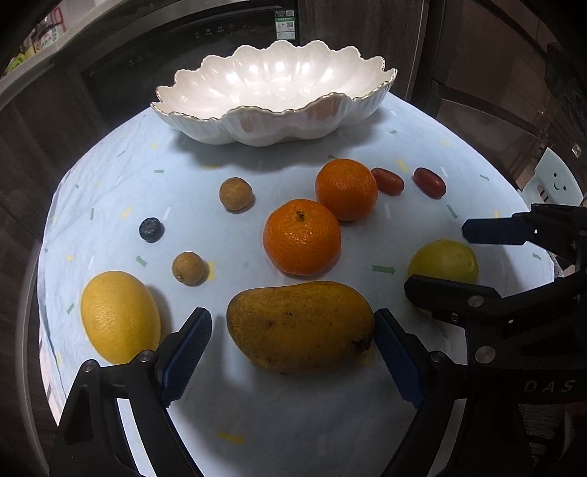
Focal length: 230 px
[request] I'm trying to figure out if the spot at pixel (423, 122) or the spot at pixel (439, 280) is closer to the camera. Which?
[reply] The spot at pixel (439, 280)
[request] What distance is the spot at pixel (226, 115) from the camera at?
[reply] 13.1 cm
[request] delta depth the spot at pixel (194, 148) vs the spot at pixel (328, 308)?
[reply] 12.0 cm
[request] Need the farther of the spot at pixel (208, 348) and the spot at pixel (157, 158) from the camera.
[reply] The spot at pixel (157, 158)
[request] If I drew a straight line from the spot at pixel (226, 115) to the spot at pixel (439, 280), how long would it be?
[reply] 16.2 cm
